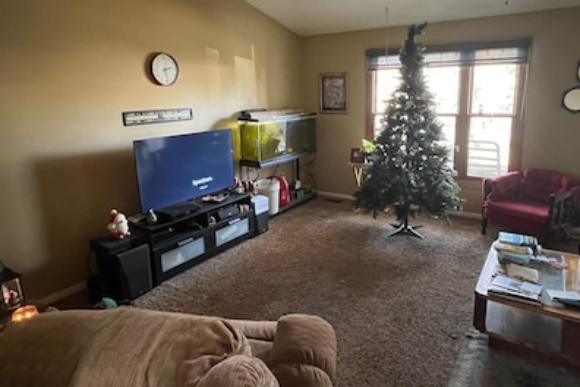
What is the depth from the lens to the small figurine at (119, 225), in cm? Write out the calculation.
Edge pixels: (116, 209), (116, 238)
Real size parallel to the image plane: about 22.5 cm
Size in the image = 238 - 209 = 29 px
Focal length: about 360 px
Depth = focal length * real size / size in the image = 360 * 22.5 / 29 = 279.3 cm
